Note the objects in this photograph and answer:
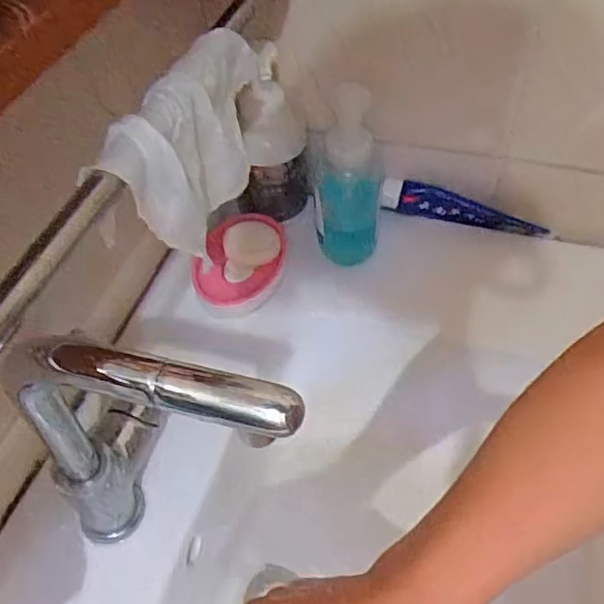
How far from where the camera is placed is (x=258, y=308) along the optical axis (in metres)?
0.597

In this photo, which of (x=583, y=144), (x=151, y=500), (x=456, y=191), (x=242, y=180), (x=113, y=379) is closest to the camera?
(x=113, y=379)

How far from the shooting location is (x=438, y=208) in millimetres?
649

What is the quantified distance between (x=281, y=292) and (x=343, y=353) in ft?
0.287

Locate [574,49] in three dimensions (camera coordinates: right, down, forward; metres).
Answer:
(0.227, -0.211, 0.499)

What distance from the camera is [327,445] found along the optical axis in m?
0.613

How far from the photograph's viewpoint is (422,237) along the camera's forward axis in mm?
652

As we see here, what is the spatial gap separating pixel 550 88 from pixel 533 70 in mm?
24

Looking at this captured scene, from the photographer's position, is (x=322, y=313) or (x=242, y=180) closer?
(x=242, y=180)

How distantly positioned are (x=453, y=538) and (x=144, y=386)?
6.77 inches

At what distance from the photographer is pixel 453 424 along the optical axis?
60.6 centimetres

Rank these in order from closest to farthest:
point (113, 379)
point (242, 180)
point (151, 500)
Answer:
point (113, 379), point (242, 180), point (151, 500)

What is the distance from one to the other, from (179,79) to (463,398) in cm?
40.8

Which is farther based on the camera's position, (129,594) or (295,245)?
(295,245)

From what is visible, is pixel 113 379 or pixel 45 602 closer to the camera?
pixel 113 379

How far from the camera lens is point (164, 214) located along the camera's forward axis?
36.2 centimetres

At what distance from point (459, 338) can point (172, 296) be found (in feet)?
0.924

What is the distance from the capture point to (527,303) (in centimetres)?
59.9

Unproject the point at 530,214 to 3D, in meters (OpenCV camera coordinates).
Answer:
(0.239, -0.091, 0.627)

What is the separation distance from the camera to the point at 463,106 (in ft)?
1.838

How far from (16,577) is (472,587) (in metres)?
0.333

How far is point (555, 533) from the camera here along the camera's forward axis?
29.1 cm

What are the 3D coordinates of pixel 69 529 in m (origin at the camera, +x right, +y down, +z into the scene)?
(-0.181, 0.177, 0.466)
